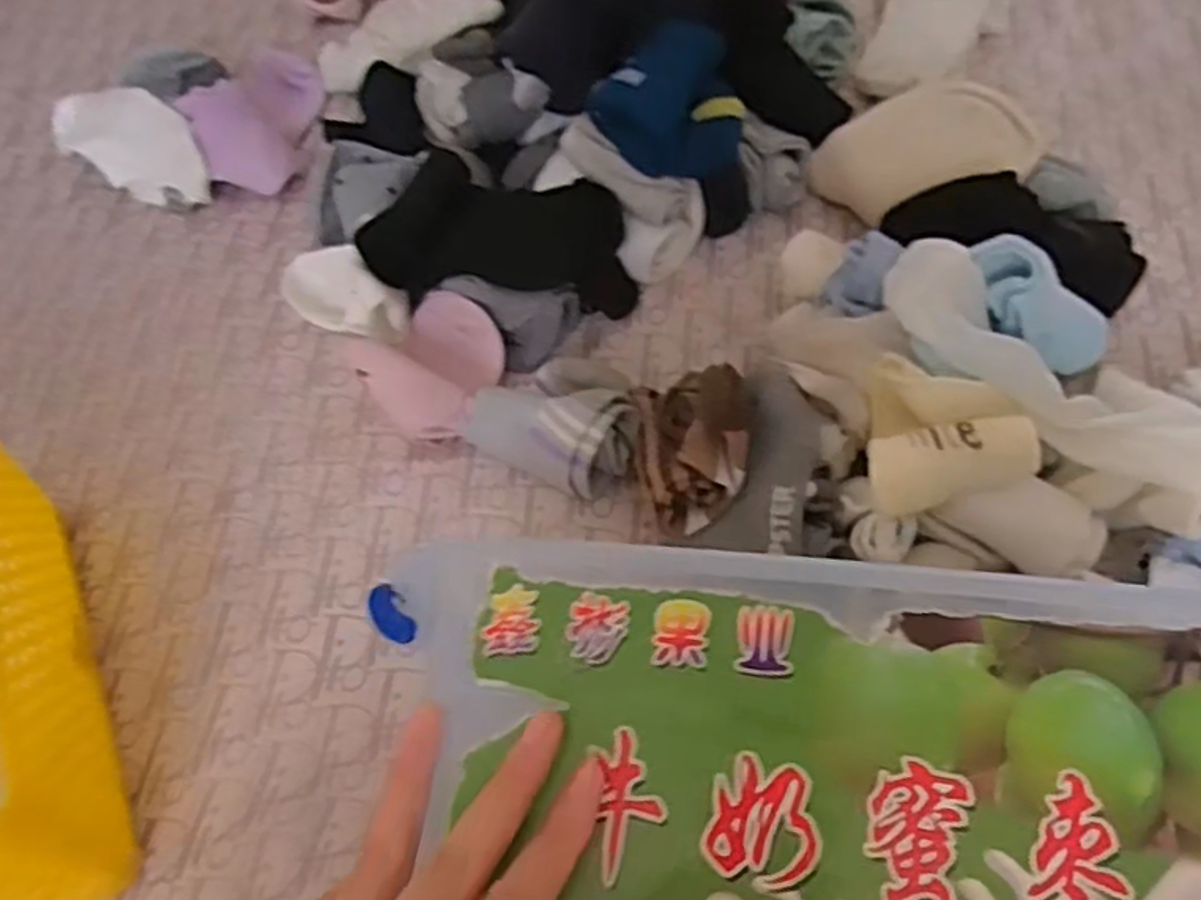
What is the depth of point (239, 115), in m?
0.661
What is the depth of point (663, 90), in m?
0.538
